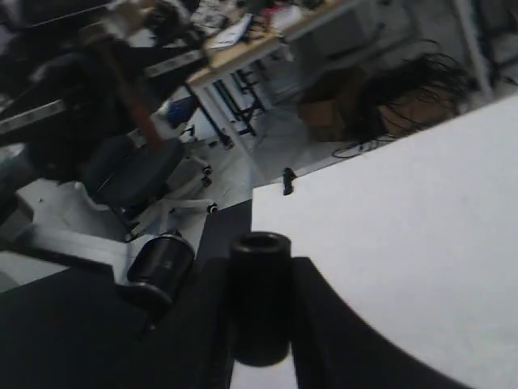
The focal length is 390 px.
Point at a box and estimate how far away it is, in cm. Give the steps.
Pixel: (326, 107)
Endpoints: (319, 140), (337, 70)
Size in pixels = sqrt((337 - 319)^2 + (140 - 70)^2) = 72 px
Actual size ≈ 41.5 cm
Distance from the camera = focal length * actual size / size in pixels = 390 * 41.5 / 72 = 224.8 cm
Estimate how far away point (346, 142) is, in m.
2.154
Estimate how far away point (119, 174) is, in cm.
234.6
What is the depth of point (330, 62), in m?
3.022
